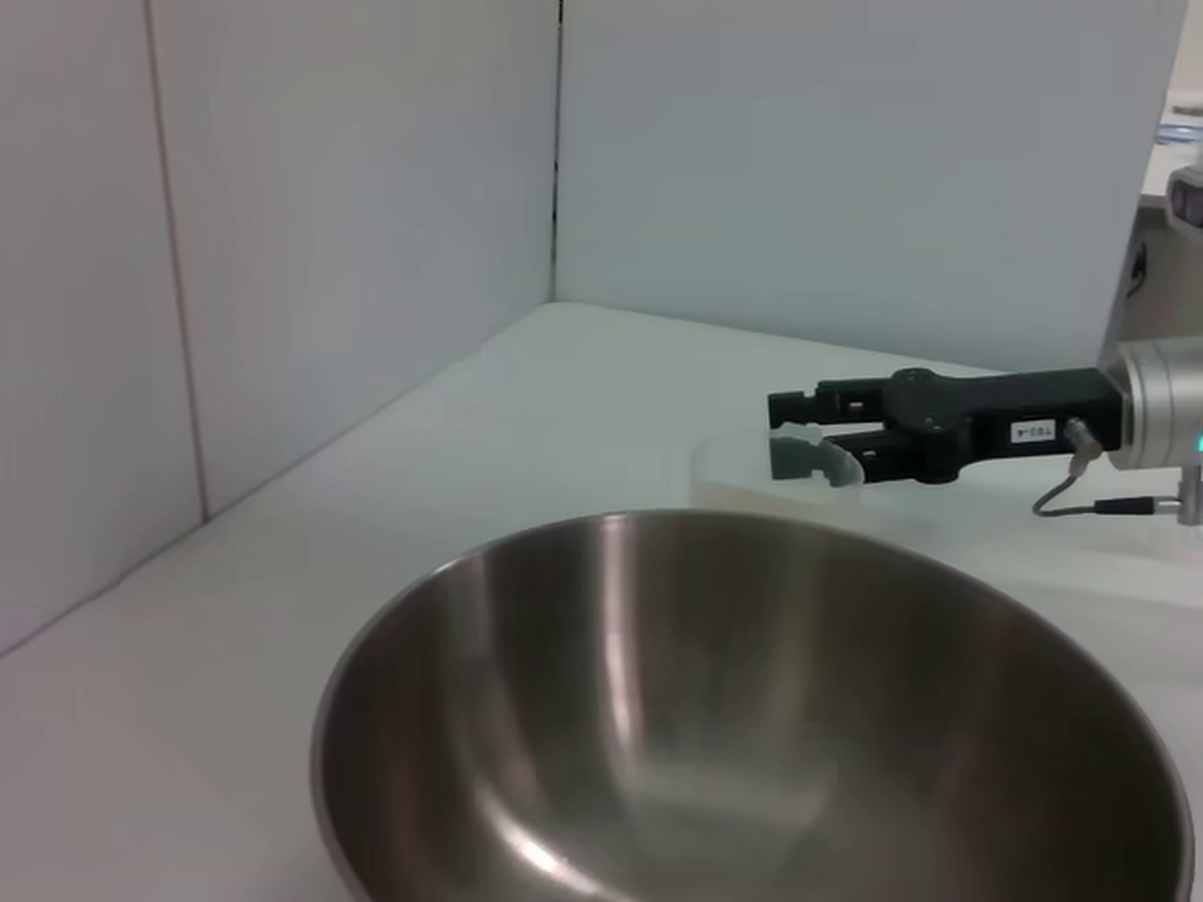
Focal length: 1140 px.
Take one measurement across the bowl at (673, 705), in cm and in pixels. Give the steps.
True size: about 22.1 cm
Opposite edges: (322, 706), (1136, 706)
Size in pixels = 1136 - 322 = 814 px
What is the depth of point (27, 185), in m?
0.429
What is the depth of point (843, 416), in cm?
55.6
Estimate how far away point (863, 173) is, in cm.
78.4
